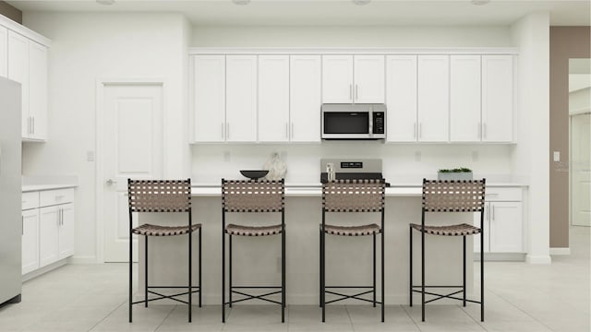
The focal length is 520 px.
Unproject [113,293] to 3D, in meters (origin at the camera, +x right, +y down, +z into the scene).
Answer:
(-1.58, 1.11, 4.54)

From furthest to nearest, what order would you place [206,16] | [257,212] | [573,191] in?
[573,191], [206,16], [257,212]

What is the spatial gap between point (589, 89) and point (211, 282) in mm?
8358

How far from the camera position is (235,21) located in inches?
252

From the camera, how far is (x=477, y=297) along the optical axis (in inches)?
170

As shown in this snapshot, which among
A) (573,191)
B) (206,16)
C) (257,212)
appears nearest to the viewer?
(257,212)

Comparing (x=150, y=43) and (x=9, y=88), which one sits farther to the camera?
(x=150, y=43)

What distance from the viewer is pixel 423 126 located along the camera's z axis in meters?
6.31

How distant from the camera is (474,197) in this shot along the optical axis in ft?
12.3

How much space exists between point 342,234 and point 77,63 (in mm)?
4003

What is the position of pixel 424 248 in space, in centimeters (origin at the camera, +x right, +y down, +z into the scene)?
(97, 63, 396)

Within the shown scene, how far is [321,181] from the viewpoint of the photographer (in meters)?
6.51

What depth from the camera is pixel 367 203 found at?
370 cm

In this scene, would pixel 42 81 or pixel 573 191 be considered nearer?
pixel 42 81

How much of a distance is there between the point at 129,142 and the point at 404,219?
3.38 metres

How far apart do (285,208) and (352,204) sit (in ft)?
2.25

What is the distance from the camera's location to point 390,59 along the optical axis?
628cm

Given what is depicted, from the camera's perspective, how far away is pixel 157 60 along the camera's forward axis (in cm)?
596

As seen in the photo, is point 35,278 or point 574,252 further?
point 574,252

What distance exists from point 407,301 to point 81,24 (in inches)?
183

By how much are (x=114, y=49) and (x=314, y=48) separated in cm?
232

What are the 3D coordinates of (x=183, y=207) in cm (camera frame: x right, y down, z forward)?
(-81, 30, 376)

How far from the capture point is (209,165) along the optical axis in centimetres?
661
